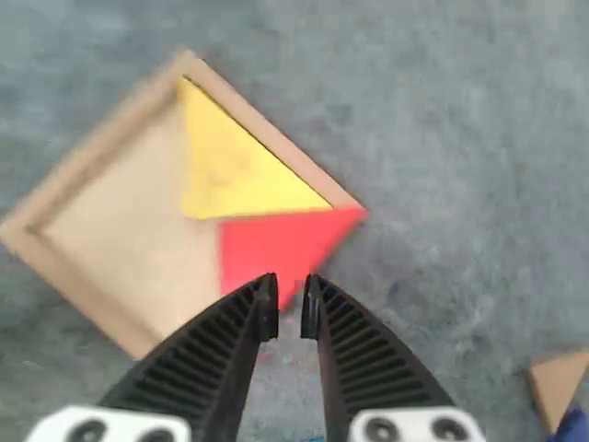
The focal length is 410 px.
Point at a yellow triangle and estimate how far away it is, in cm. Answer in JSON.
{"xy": [236, 179], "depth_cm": 20.5}
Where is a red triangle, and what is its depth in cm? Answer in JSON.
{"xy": [289, 244], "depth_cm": 20.2}
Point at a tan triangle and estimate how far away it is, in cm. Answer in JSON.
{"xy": [557, 377], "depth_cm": 20.4}
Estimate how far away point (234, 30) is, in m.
0.21
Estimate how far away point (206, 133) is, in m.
0.21
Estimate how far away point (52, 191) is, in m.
0.20
